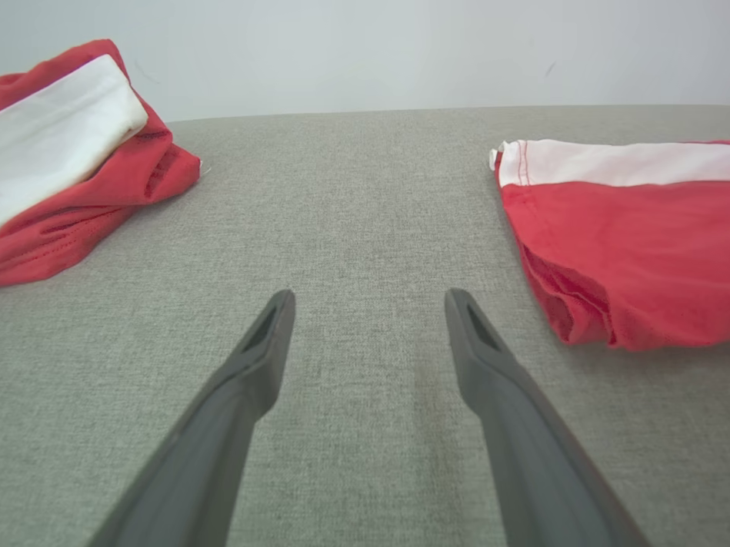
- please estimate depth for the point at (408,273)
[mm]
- 200 millimeters
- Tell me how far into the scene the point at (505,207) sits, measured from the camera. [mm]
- 221 millimeters
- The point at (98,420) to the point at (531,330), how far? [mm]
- 197 millimeters
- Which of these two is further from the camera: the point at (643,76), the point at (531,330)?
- the point at (643,76)
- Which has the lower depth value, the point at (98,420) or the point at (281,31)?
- the point at (98,420)
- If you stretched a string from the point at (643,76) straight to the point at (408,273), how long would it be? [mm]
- 610 millimeters
